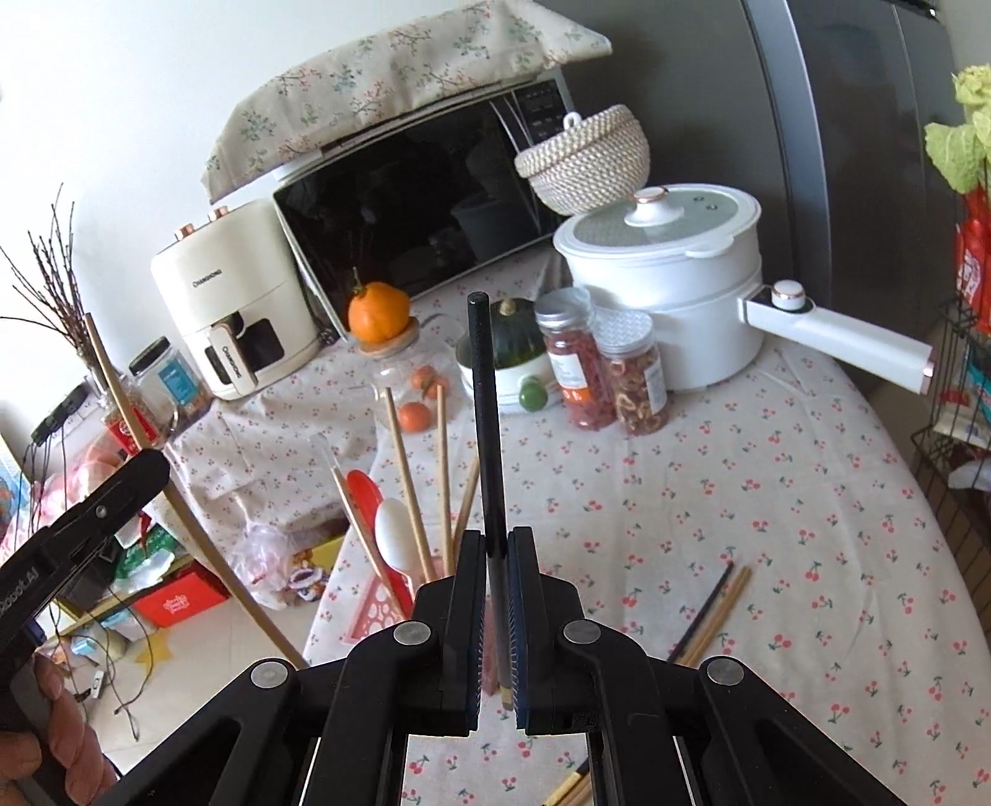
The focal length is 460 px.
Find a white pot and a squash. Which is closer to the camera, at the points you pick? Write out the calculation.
White pot: at (676, 253), depth ≈ 37.4 cm
Squash: at (376, 309), depth ≈ 53.4 cm
Comparison: 37.4 < 53.4
Closer: white pot
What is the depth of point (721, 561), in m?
0.332
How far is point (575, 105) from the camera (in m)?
0.659
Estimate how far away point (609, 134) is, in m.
0.450
